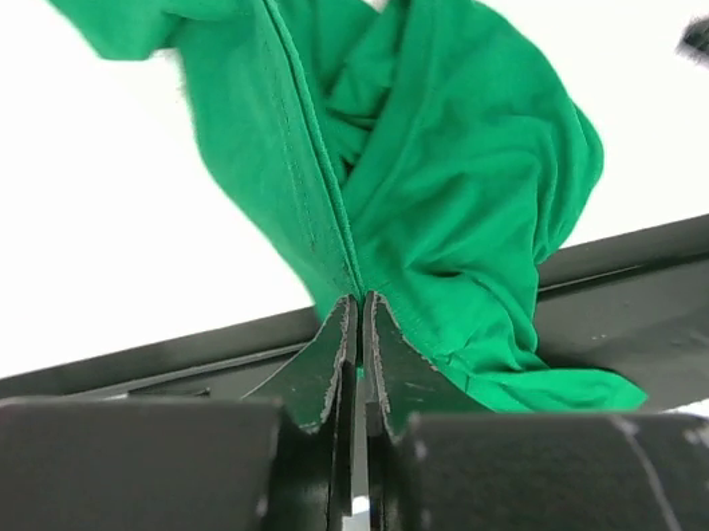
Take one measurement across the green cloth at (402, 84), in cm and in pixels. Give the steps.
Actual size ≈ 19.1 cm
Opposite edges: (250, 218), (488, 9)
Size in pixels = √((488 - 250)² + (218 - 9)²) = 317 px
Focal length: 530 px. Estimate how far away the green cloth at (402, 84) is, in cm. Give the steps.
Distance from the camera = focal length × actual size / size in pixels = 530 × 19.1 / 317 = 31.9 cm
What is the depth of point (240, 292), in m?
0.340
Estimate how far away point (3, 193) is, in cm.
30.5
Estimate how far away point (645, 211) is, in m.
0.377
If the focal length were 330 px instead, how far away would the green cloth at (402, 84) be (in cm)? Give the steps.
Distance from the camera = focal length × actual size / size in pixels = 330 × 19.1 / 317 = 19.9 cm
